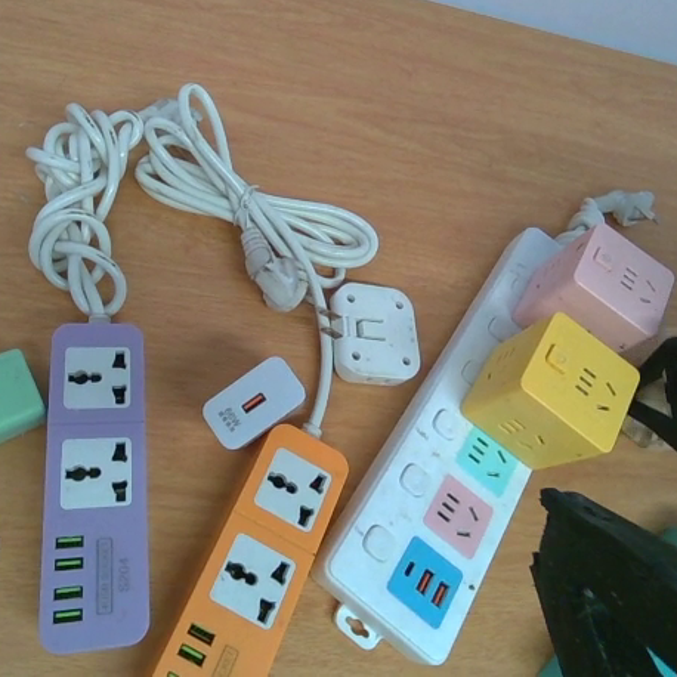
If you walked around to the far side and faced the camera, would the white square adapter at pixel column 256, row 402 be on your right or left relative to the cube at pixel column 605, row 281? -> right
After spinning the image a full circle, would the cube at pixel column 605, row 281 lie right or left of centre? -> right
Viewing this photo on a small screen that starts at the top and scrolls down, which of the white square adapter or the cube at pixel column 605, row 281 comes into view last? -> the white square adapter
